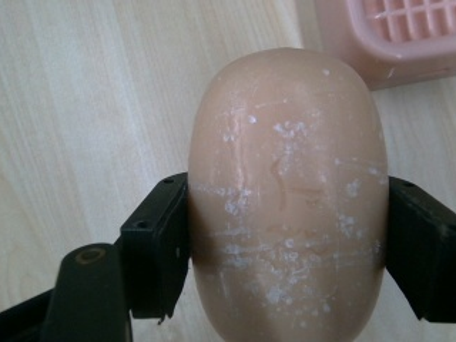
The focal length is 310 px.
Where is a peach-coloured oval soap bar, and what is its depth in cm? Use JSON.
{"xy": [288, 177], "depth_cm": 7.1}
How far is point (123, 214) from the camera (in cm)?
15.0
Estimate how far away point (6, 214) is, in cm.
14.9
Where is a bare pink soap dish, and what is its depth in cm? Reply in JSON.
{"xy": [408, 40], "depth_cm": 12.3}
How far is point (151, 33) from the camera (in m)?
0.15
